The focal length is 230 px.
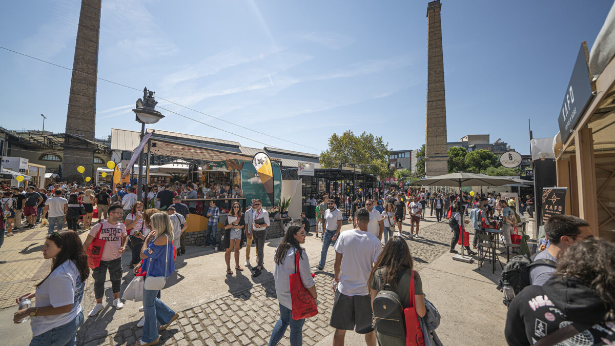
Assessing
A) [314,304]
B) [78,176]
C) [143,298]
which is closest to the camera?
[314,304]

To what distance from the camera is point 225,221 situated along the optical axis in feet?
19.4

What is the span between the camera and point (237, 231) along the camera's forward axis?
18.7 feet

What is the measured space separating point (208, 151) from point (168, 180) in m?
12.9

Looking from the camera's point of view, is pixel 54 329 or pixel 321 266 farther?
pixel 321 266

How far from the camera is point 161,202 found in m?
8.30

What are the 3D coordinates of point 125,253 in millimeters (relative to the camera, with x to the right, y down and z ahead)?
(-5614, 2495, 7168)

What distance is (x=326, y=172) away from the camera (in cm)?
1489

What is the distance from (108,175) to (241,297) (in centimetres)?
3077

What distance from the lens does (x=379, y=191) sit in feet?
105

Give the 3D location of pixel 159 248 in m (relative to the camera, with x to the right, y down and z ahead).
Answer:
(-2.05, 1.05, 3.22)

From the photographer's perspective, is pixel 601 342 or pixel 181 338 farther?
pixel 181 338

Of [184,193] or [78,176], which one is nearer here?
[184,193]

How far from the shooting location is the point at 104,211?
10.1 metres

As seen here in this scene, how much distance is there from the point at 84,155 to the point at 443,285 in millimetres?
42791

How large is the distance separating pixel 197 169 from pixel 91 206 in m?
7.53

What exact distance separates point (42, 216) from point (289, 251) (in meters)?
13.4

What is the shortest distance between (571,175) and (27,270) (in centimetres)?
1272

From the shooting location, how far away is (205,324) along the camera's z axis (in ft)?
12.0

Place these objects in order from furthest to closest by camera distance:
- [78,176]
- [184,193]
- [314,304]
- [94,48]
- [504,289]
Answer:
[94,48] > [78,176] > [184,193] > [314,304] > [504,289]

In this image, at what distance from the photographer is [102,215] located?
1234 cm

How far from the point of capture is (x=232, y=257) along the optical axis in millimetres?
6949

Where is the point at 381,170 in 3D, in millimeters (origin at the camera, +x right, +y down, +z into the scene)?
(12784, -445, 40438)
